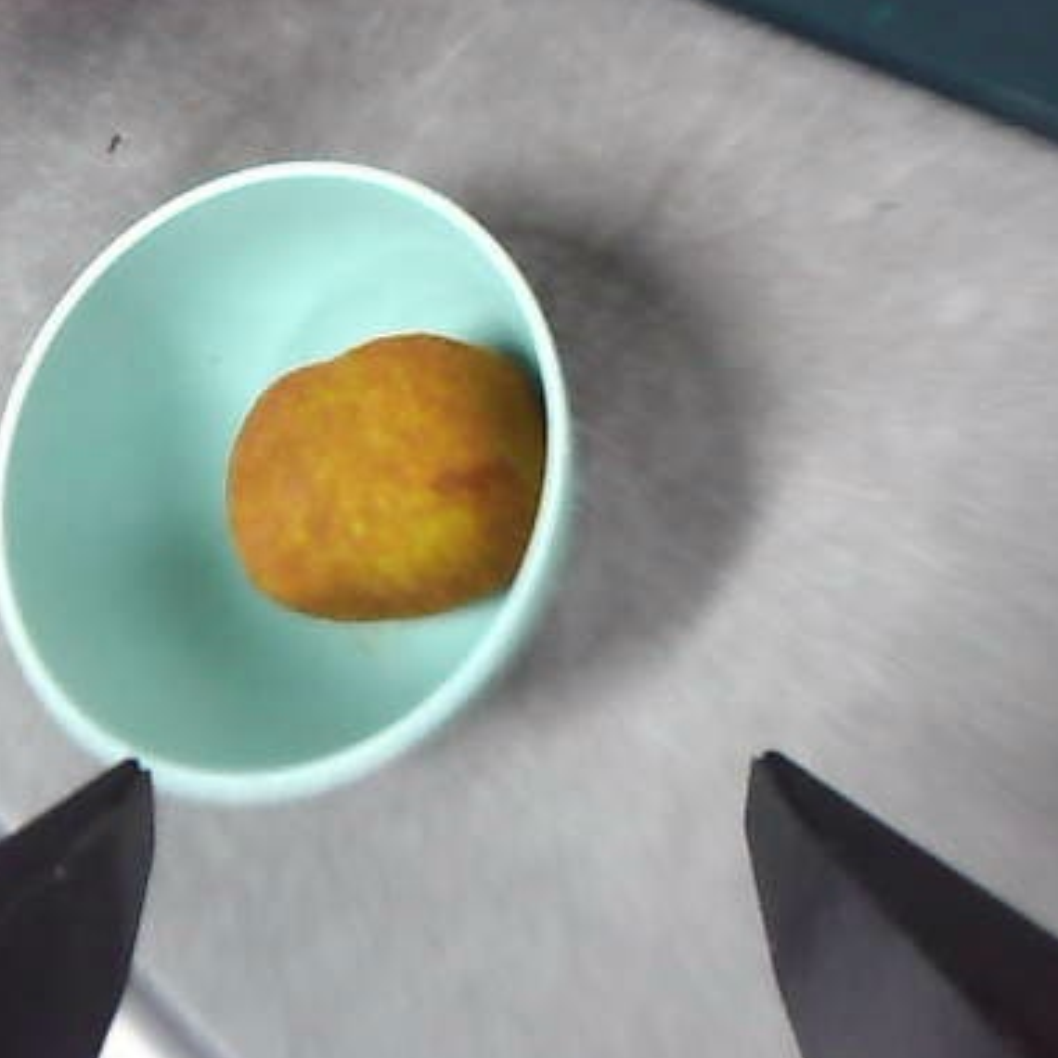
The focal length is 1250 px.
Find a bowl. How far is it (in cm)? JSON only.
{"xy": [118, 502], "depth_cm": 26.9}
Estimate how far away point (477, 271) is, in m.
0.243
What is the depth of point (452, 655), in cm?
26.6
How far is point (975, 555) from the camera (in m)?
0.236
